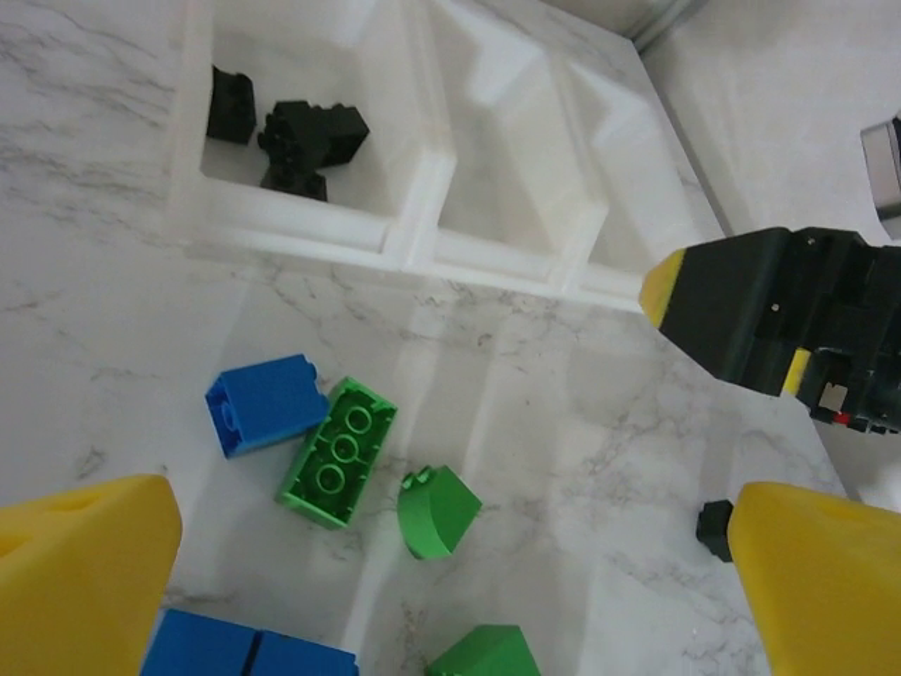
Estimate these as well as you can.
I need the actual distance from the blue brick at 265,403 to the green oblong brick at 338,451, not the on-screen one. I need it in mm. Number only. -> 47
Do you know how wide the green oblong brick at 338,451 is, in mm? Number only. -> 35
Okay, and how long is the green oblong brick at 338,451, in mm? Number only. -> 66
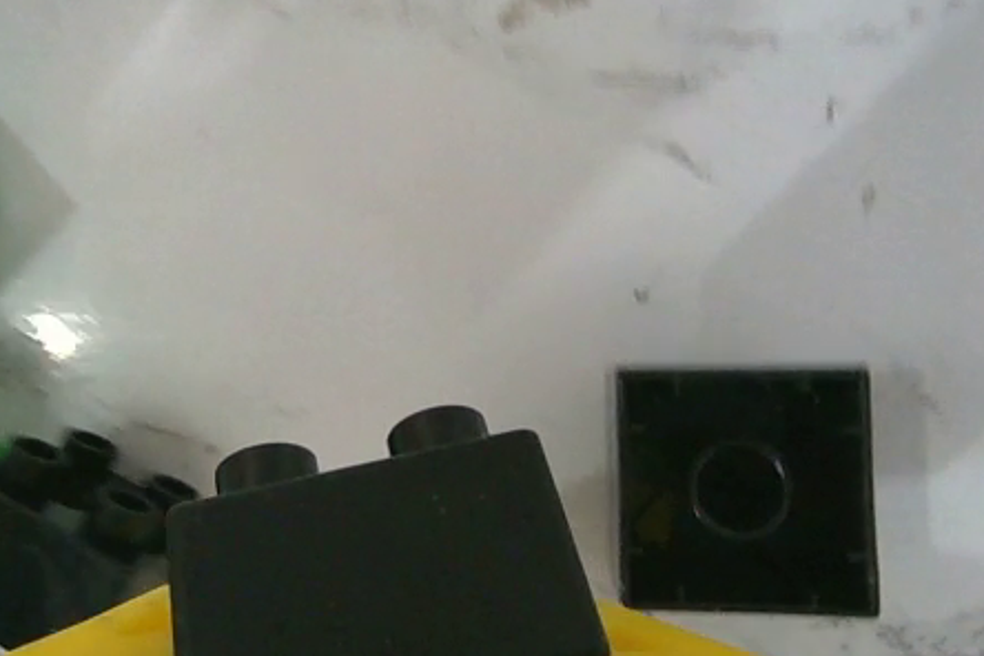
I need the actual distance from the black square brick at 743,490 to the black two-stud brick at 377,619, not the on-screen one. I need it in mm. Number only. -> 66
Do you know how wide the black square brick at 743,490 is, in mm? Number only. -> 31
